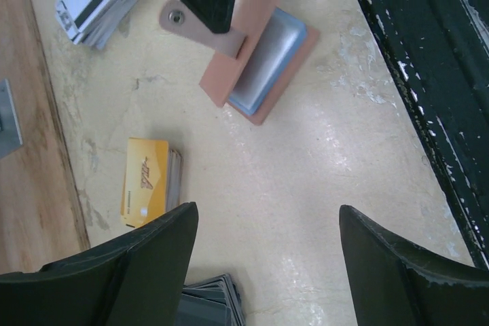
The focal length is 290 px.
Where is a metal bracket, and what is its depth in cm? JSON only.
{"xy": [5, 130], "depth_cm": 39.9}
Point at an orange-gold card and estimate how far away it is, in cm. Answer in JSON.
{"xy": [143, 204], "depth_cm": 30.3}
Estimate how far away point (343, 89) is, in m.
0.264
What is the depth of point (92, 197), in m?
0.369
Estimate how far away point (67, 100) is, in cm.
38.3
